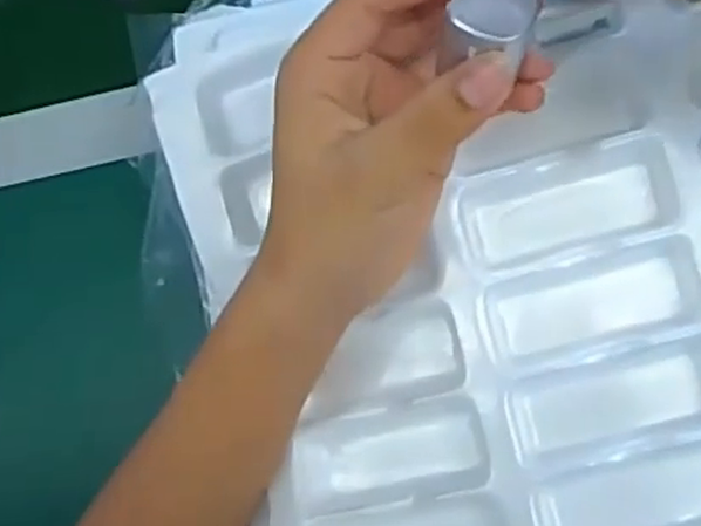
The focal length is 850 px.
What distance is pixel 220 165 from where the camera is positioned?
0.418m

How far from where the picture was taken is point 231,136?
16.68 inches

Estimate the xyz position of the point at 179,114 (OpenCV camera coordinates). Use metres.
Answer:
(-0.077, -0.069, 0.417)

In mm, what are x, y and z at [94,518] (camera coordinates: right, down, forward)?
(-119, 123, 416)

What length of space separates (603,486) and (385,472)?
0.343ft

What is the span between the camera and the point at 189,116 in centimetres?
41.7

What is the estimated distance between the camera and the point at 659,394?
1.311 feet

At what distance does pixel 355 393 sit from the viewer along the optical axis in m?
0.412

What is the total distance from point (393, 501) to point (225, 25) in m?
0.250

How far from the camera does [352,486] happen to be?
16.17 inches

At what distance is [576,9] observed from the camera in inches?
14.33

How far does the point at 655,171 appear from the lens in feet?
1.218

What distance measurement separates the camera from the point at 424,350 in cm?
39.9

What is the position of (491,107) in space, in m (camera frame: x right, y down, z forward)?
(0.048, -0.051, 0.284)
